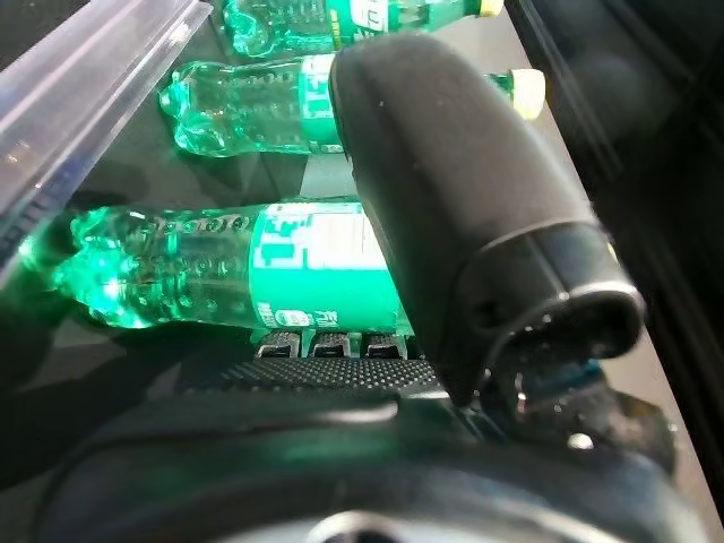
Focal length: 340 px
Q: How much further from the lens than the spot at pixel x=26, y=509 is the spot at pixel x=104, y=403?
A: 1.5 inches
Q: Depth to the spot at pixel x=194, y=83, please.
A: 8.1 inches
Q: Find the distance between the spot at pixel x=171, y=89 and the camera.
A: 8.1 inches
Q: Depth comparison between the spot at pixel x=93, y=419 and the spot at pixel x=177, y=137: which is farther?
A: The spot at pixel x=177, y=137
